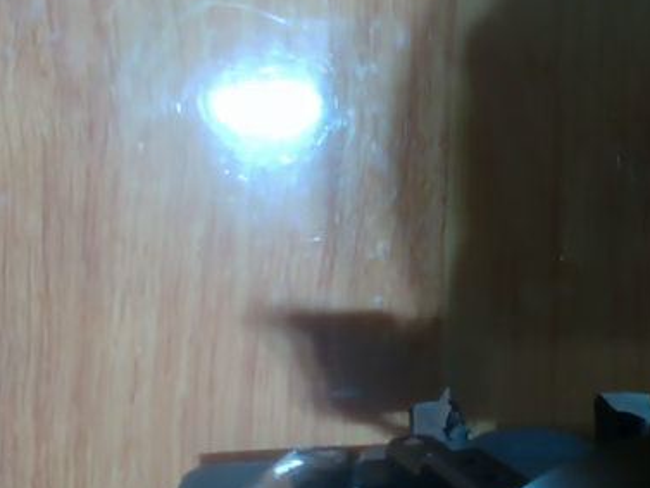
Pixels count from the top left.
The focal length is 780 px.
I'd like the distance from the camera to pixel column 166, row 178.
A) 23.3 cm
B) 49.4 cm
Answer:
A)
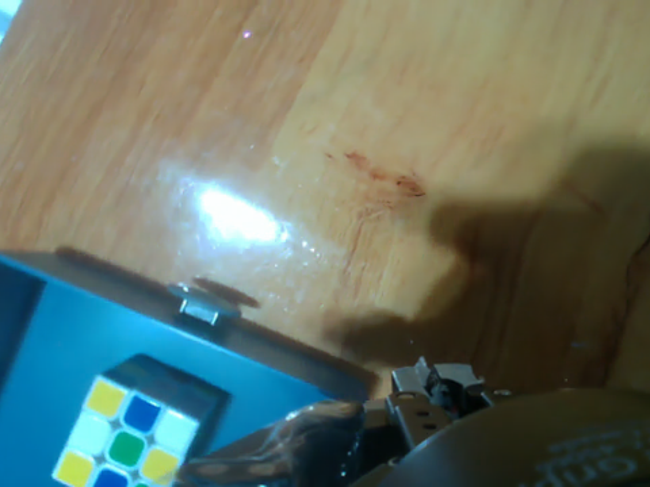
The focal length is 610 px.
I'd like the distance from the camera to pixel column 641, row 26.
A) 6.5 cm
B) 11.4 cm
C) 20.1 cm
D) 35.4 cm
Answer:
D)
